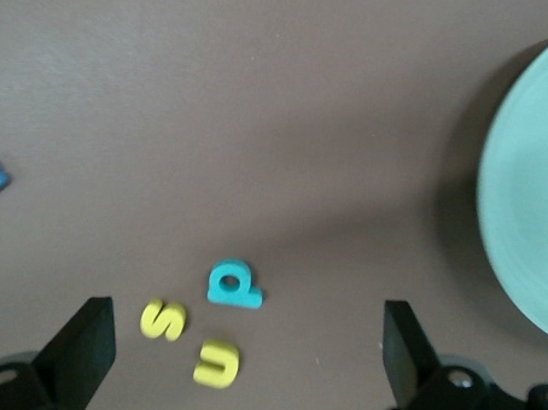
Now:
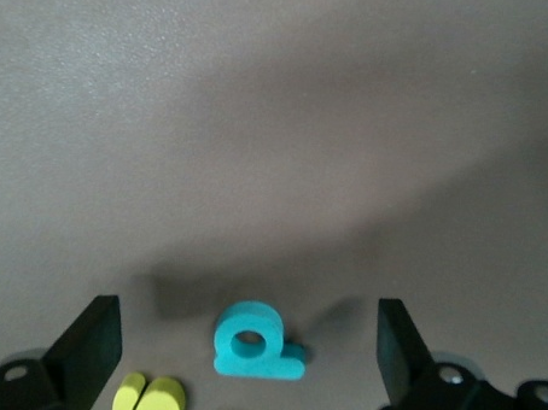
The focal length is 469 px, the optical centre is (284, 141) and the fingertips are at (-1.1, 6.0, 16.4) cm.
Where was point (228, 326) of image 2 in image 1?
[218, 271]
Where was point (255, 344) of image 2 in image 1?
[233, 283]
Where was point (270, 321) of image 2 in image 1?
[244, 270]
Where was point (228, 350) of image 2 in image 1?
[217, 286]
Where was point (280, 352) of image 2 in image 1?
[248, 290]
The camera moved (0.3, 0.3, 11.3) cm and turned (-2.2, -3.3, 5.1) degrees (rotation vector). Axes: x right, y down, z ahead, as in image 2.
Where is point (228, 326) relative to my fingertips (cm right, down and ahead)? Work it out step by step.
Same point in image 1: (218, 271)
Lens distortion: small
Corrected for the turn = (218, 271) rotated by (2.2, 3.3, -5.1) degrees = (257, 255)
Shift in y = 255 - 326 = -71 px
Pixels from centre = 255 - 141 = 114 px
Depth = (focal length * move down - pixels from centre * move ahead) / shift = (469 * 0.3 - 114 * 11.3) / (-71) = (140.7 - 1288.2) / (-71) = -1147.5 / (-71) = 16.2 cm
Right of the camera = (x - centre x) * depth / focal length = (228 - 284) * 16.2 / 469 = -1.9 cm
Down from the camera = (y - centre y) * depth / focal length = (326 - 141) * 16.2 / 469 = 6.4 cm
From the fingertips = (right, down, depth) - fingertips = (-1.9, 6.4, 16.2) - (-1.1, 6.0, 16.4) = (-0.8, 0.4, -0.2) cm
Between the fingers? yes
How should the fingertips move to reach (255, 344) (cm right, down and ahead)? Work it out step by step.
Same point in image 1: (233, 283)
Lens distortion: small
Corrected for the turn = (233, 283) rotated by (2.2, 3.3, -5.1) degrees = (272, 266)
Shift in y = 266 - 344 = -78 px
Pixels from centre = 266 - 141 = 125 px
Depth = (focal length * move down - pixels from centre * move ahead) / shift = (469 * 0.3 - 125 * 11.3) / (-78) = (140.7 - 1412.5) / (-78) = -1271.8 / (-78) = 16.3 cm
Right of the camera = (x - centre x) * depth / focal length = (255 - 284) * 16.3 / 469 = -1.0 cm
Down from the camera = (y - centre y) * depth / focal length = (344 - 141) * 16.3 / 469 = 7.1 cm
From the fingertips = (right, down, depth) - fingertips = (-1.0, 7.1, 16.3) - (-1.1, 6.0, 16.4) = (0.1, 1.1, -0.1) cm
Between the fingers? maybe
